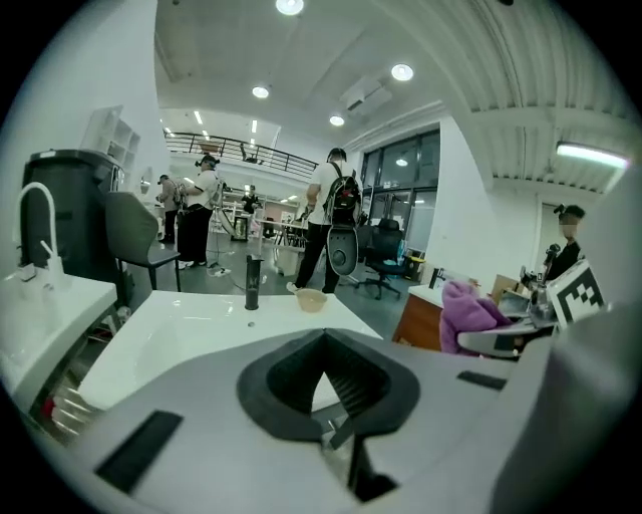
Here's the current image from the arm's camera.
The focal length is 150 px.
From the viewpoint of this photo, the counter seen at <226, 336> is 0.30 m away.
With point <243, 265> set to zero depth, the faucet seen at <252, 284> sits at -1.68 m.
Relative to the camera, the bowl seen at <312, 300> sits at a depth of 0.49 m.
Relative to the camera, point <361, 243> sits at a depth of 2.23 m.
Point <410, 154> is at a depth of 3.89 m.
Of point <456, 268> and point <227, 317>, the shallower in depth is point <227, 317>.
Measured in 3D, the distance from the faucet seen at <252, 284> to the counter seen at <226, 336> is 0.16 m.
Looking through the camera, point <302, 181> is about 5.30 m away.
